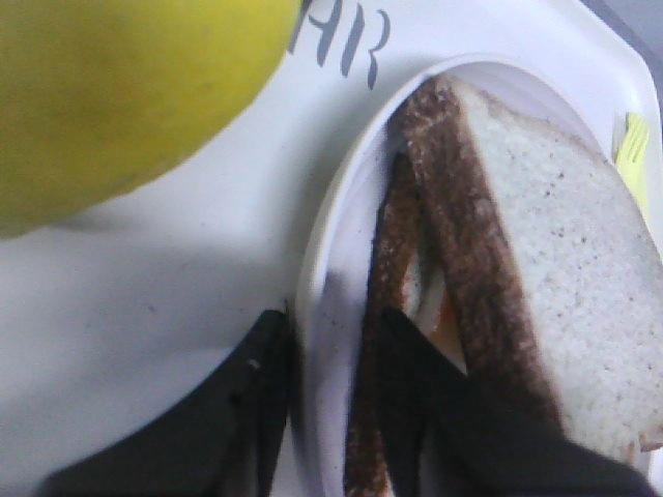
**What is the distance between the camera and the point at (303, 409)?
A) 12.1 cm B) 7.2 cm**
A

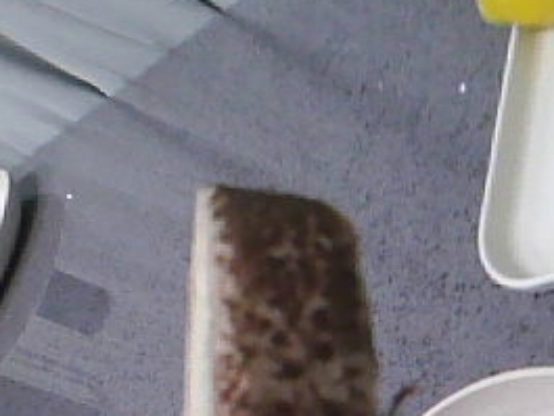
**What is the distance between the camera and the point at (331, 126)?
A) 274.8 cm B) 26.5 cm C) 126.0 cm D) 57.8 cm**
D

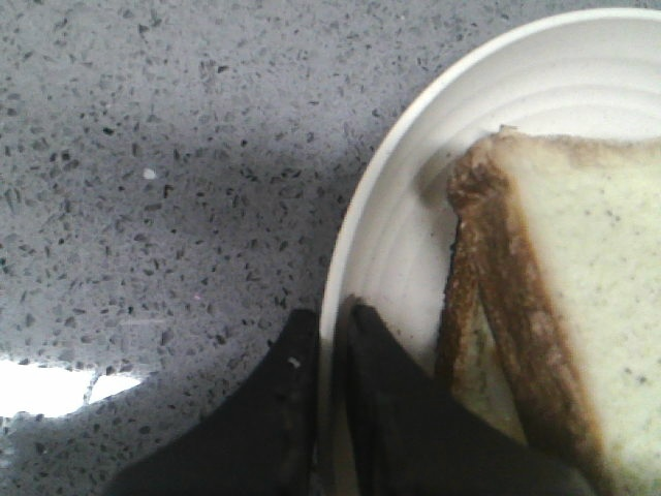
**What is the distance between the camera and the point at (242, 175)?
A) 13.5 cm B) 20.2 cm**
A

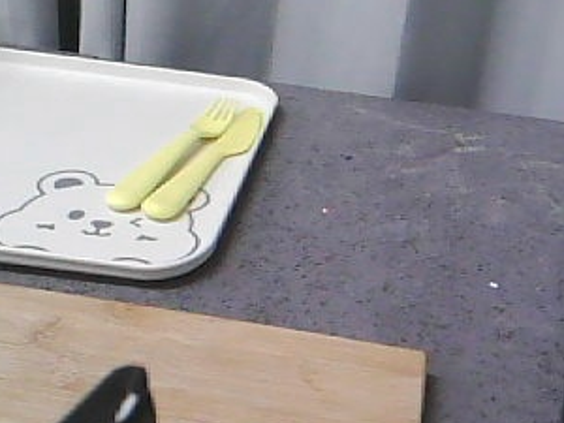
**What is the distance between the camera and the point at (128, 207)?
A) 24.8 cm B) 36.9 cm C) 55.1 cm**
C

